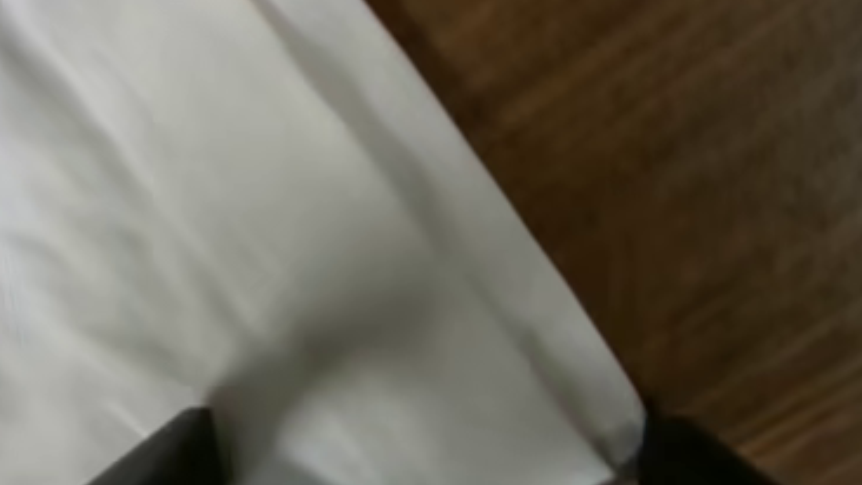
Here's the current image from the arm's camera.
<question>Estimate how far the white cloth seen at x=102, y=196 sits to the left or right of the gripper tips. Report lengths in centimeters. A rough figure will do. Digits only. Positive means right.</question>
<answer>-4</answer>
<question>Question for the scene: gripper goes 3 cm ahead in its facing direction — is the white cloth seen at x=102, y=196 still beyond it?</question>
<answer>nope</answer>
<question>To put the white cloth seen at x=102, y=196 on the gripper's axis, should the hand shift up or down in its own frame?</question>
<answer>up</answer>
